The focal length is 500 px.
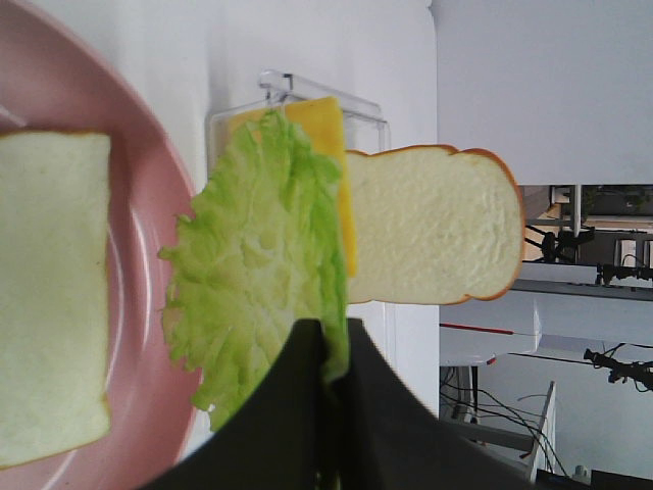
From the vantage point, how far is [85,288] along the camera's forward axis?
0.17 metres

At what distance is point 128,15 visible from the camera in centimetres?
22.2

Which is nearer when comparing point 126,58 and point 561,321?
point 126,58

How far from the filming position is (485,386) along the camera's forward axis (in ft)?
8.43

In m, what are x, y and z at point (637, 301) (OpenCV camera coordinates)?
(0.788, 0.199, 1.282)

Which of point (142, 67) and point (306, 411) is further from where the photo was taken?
point (142, 67)

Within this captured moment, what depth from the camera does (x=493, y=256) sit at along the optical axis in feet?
1.00

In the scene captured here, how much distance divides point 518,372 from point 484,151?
2.48 m

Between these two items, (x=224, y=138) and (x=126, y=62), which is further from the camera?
(x=224, y=138)

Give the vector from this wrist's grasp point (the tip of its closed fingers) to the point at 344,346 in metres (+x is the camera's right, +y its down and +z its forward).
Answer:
(0.004, -0.007, -0.021)

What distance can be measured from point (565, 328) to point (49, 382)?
1420 millimetres

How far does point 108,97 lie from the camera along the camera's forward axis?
182mm

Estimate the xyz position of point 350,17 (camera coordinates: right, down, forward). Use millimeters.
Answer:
(21, -165, 408)

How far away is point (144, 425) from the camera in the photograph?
0.669 feet

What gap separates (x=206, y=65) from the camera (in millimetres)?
263

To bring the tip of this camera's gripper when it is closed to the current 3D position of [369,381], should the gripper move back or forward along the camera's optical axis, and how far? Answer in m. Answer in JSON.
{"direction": "back", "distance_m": 0.033}

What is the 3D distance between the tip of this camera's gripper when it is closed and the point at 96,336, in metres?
0.09

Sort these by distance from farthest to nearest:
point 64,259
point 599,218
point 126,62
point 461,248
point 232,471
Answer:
point 599,218, point 461,248, point 126,62, point 64,259, point 232,471

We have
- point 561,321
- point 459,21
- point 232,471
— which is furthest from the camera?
point 561,321

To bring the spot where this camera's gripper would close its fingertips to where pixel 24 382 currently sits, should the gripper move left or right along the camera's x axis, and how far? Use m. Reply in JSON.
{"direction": "left", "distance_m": 0.088}

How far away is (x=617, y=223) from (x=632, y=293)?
117.2 centimetres

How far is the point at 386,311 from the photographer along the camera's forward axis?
1.538ft

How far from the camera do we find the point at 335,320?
105mm

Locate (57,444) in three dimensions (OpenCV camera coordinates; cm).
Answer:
(-8.2, 6.8, 15.7)

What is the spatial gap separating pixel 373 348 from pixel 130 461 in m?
0.14

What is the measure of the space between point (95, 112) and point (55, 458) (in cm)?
12.5

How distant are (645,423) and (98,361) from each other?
2802mm
